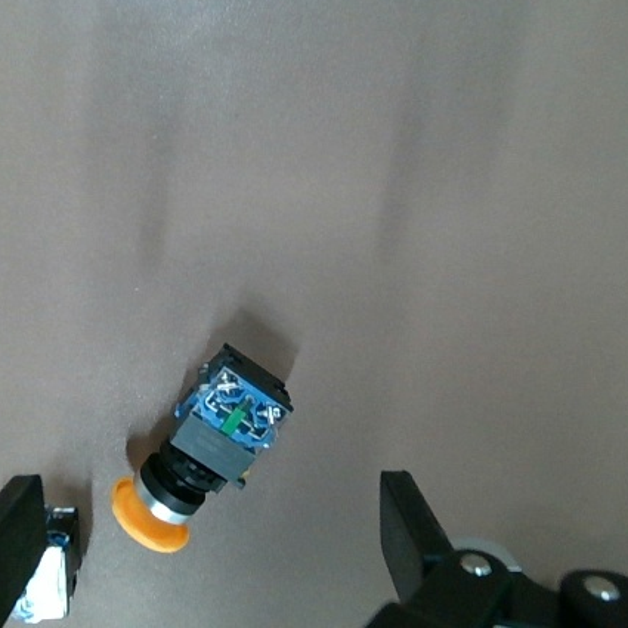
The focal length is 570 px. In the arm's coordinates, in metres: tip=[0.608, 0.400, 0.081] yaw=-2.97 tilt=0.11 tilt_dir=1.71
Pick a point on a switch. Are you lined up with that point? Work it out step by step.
Switch: at (210, 442)
Going straight down, the gripper lands at: (220, 399)
Offset right in the image ≈ -0.005 m
Offset up in the image ≈ -0.017 m
Image right, in the arm's axes = (cos(yaw), sin(yaw)) = (cos(-2.97), sin(-2.97)) = (-0.985, -0.171)
Image up, in the arm's axes = (-sin(yaw), cos(yaw)) = (0.171, -0.985)
Move = offset right * image right + offset up * image up = -0.005 * (-0.985, -0.171) + (-0.017) * (0.171, -0.985) = (0.002, 0.018) m
Target = tip + move = (0.608, 0.400) + (0.002, 0.018) = (0.610, 0.418) m
Length of the move = sqrt(0.002^2 + 0.018^2) = 0.018 m
Lined up (within 0.02 m)? 0.018 < 0.02, so yes
